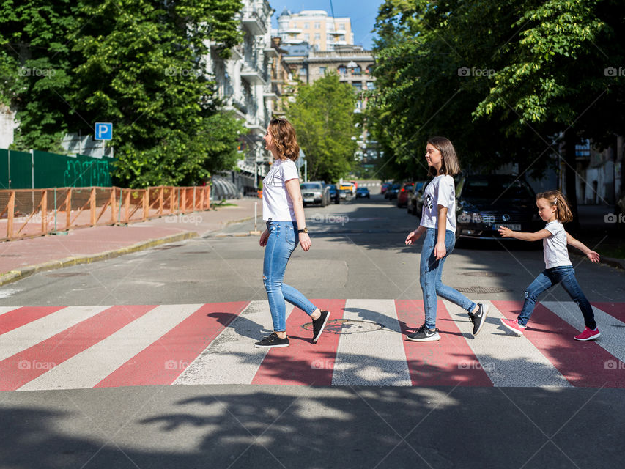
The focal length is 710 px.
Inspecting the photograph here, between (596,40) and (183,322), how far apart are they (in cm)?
908

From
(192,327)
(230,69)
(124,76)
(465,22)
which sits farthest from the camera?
(230,69)

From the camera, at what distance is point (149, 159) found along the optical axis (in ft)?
105

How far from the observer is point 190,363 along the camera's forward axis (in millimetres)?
5692

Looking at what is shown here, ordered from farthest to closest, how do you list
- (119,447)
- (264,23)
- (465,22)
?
(264,23), (465,22), (119,447)

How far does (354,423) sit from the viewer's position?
4.19 meters

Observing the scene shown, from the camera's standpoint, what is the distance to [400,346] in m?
6.22

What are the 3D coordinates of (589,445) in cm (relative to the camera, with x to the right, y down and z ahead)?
(151, 115, 384)

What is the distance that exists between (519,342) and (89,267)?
29.4ft

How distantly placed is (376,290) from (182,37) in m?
26.7

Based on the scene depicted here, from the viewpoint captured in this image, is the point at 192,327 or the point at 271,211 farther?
the point at 192,327

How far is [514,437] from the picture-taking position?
3975mm

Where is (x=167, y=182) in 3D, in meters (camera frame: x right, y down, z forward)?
(-6.66, -2.37, 32.44)

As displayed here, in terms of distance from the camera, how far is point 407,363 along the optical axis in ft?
18.4

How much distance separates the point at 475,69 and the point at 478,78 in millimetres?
239

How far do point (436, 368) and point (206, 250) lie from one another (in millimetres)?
11328

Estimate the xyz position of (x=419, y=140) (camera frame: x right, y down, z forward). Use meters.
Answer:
(3.22, -2.83, 21.24)

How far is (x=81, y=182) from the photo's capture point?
3017 centimetres

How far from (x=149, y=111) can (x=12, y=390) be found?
1074 inches

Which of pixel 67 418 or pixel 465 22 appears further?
pixel 465 22

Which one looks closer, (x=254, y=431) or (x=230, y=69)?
(x=254, y=431)

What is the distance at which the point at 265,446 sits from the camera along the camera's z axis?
3.83 metres

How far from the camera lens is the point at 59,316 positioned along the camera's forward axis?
313 inches
